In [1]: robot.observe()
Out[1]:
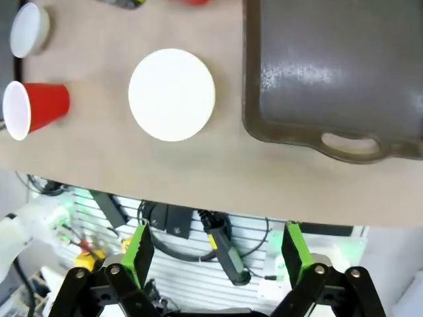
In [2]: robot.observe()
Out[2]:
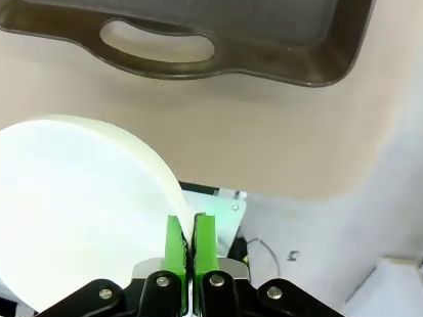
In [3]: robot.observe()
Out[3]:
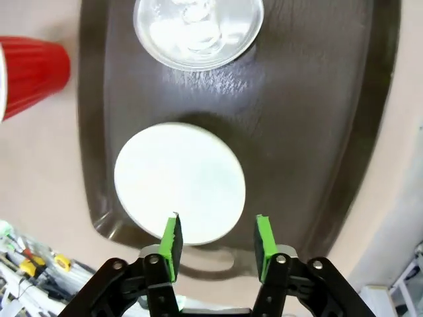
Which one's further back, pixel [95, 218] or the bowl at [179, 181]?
Pixel [95, 218]

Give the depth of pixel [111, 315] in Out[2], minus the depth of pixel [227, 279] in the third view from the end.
-50.8 centimeters

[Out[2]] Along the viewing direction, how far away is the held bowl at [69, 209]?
16.3 centimeters

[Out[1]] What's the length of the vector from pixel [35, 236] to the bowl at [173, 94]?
64.2 centimeters

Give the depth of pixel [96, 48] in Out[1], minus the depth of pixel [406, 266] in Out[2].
-140.2 centimeters

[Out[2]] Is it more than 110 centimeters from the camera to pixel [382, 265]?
Yes

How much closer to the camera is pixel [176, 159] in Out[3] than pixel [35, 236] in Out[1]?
37.8 centimeters

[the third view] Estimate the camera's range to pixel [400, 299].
141.8 centimeters

